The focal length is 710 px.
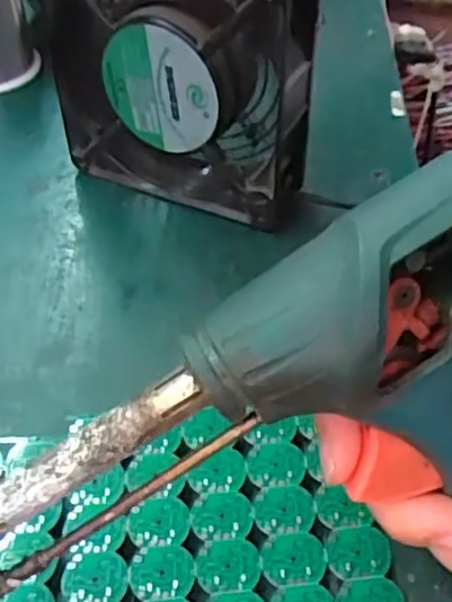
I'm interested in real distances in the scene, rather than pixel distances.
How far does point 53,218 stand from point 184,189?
69 millimetres

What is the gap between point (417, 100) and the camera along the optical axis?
70.6cm

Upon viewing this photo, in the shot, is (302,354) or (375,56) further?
(375,56)

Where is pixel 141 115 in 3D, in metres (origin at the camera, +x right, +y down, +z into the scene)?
(-0.040, -0.087, 0.344)

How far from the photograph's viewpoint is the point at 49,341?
303 mm

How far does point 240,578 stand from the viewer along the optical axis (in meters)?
0.221

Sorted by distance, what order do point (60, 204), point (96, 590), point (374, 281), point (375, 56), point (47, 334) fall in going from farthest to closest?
point (375, 56) → point (60, 204) → point (47, 334) → point (96, 590) → point (374, 281)

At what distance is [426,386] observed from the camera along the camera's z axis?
0.177 m

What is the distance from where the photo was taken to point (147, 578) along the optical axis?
0.726 feet

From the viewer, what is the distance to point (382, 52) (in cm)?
49.2

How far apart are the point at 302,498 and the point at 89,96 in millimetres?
233

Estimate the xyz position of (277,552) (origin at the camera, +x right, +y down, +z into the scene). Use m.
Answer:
(0.017, 0.083, 0.228)

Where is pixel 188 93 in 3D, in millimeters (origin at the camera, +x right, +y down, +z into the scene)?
(-17, -92, 324)

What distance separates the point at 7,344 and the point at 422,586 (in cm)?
19.1

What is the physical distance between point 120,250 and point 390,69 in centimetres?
23.7

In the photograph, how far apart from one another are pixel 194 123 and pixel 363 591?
0.705 feet

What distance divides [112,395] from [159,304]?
0.181 ft

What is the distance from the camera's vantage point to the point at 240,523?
0.236 meters

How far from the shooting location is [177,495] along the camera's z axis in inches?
9.57

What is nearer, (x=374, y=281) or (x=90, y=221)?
(x=374, y=281)

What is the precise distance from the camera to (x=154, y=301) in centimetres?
32.7

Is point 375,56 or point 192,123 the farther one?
point 375,56

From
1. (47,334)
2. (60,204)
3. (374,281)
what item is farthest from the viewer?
(60,204)
